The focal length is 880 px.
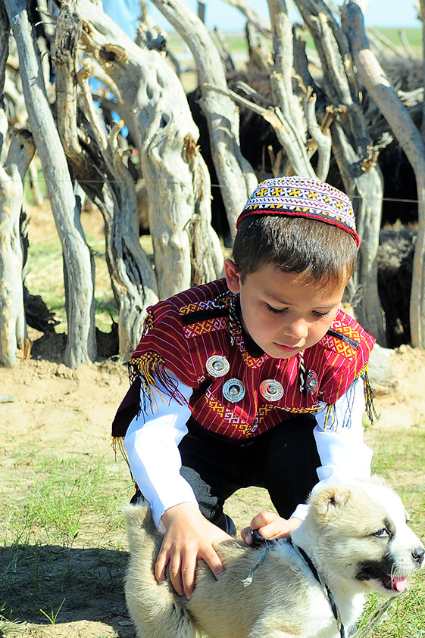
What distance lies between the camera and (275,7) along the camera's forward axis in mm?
6488

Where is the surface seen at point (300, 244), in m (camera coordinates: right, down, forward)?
(0.24, -0.20, 2.39)

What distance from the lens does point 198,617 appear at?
8.17 feet

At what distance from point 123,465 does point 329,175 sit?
4005mm

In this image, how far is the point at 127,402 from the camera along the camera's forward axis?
3018 mm

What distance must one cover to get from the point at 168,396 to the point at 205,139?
19.2ft

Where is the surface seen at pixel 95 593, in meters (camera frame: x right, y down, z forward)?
(-0.45, 1.06, 3.37)

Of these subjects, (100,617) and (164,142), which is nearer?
(100,617)

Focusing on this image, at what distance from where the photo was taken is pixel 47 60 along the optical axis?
592 cm

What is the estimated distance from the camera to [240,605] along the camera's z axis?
7.78 ft

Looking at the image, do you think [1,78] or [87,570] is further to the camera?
[1,78]

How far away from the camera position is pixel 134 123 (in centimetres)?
593

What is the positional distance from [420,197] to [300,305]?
3945 mm

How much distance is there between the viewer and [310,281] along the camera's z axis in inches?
94.4

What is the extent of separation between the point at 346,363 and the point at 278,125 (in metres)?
3.38

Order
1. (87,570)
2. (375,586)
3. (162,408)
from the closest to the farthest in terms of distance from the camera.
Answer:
(375,586), (162,408), (87,570)

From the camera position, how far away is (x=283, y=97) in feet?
20.0

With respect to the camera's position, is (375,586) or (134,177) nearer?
(375,586)

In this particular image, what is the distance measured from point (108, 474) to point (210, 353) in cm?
197

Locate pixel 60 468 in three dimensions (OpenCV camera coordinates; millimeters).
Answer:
(-808, 796, 4693)

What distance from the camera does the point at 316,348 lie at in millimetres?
2870

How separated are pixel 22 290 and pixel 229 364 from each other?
3376 mm

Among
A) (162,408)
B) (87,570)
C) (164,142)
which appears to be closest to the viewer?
(162,408)
